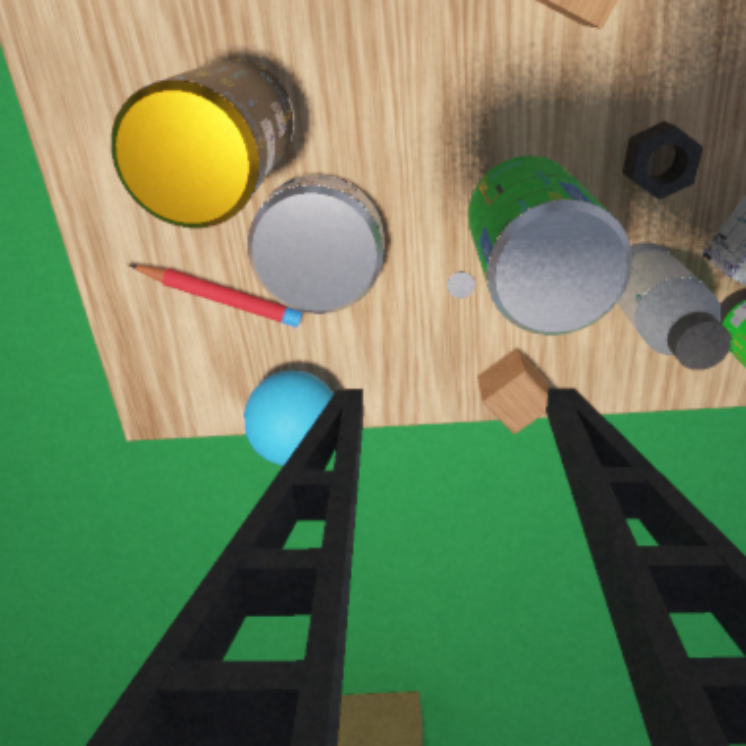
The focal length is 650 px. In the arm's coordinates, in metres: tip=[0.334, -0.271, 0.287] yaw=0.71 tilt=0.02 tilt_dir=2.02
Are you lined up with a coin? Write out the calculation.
Coin: at (460, 285)
Where the gripper would land: (415, 126)
Gap right in the picture ≈ 0.031 m
Gap up in the picture ≈ -0.105 m
Picture right, in the arm's axes = (cos(yaw), sin(yaw)) = (cos(0.71), sin(0.71)) = (0.758, 0.652)
Picture up, in the arm's axes = (-sin(yaw), cos(yaw)) = (-0.652, 0.758)
Move = gap right × picture right + gap up × picture up = 0.031 × (0.758, 0.652) + (-0.105) × (-0.652, 0.758) = (0.092, -0.059) m
Goal = tip + move = (0.334, -0.271) + (0.092, -0.059) = (0.426, -0.330) m
Distance to move = √(0.092² + (-0.059)²) = 0.109 m
Lined up (within 0.02 m)? 0.109 ≥ 0.02, so no
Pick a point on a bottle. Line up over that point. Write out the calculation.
Bottle: at (674, 309)
Where the gripper would land: (415, 126)
Gap right in the picture ≈ 0.144 m
Gap up in the picture ≈ -0.086 m
Picture right, in the arm's axes = (cos(yaw), sin(yaw)) = (cos(0.71), sin(0.71)) = (0.758, 0.652)
Picture up, in the arm's axes = (-sin(yaw), cos(yaw)) = (-0.652, 0.758)
Move = gap right × picture right + gap up × picture up = 0.144 × (0.758, 0.652) + (-0.086) × (-0.652, 0.758) = (0.165, 0.029) m
Goal = tip + move = (0.334, -0.271) + (0.165, 0.029) = (0.499, -0.242) m
Distance to move = √(0.165² + 0.029²) = 0.168 m
Already lined up (within 0.02 m)? 0.168 ≥ 0.02, so no
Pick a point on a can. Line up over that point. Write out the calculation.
Can: at (546, 246)
Where the gripper would land: (415, 126)
Gap right in the picture ≈ 0.062 m
Gap up in the picture ≈ -0.039 m
Picture right, in the arm's axes = (cos(yaw), sin(yaw)) = (cos(0.71), sin(0.71)) = (0.758, 0.652)
Picture up, in the arm's axes = (-sin(yaw), cos(yaw)) = (-0.652, 0.758)
Move = gap right × picture right + gap up × picture up = 0.062 × (0.758, 0.652) + (-0.039) × (-0.652, 0.758) = (0.072, 0.011) m
Goal = tip + move = (0.334, -0.271) + (0.072, 0.011) = (0.406, -0.260) m
Distance to move = √(0.072² + 0.011²) = 0.073 m
Already lined up (within 0.02 m)? 0.073 ≥ 0.02, so no
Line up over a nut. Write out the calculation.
Nut: at (678, 167)
Where the gripper would land: (415, 126)
Gap right in the picture ≈ 0.163 m
Gap up in the picture ≈ -0.024 m
Picture right, in the arm's axes = (cos(yaw), sin(yaw)) = (cos(0.71), sin(0.71)) = (0.758, 0.652)
Picture up, in the arm's axes = (-sin(yaw), cos(yaw)) = (-0.652, 0.758)
Move = gap right × picture right + gap up × picture up = 0.163 × (0.758, 0.652) + (-0.024) × (-0.652, 0.758) = (0.139, 0.088) m
Goal = tip + move = (0.334, -0.271) + (0.139, 0.088) = (0.473, -0.183) m
Distance to move = √(0.139² + 0.088²) = 0.165 m
Already lined up (within 0.02 m)? 0.165 ≥ 0.02, so no
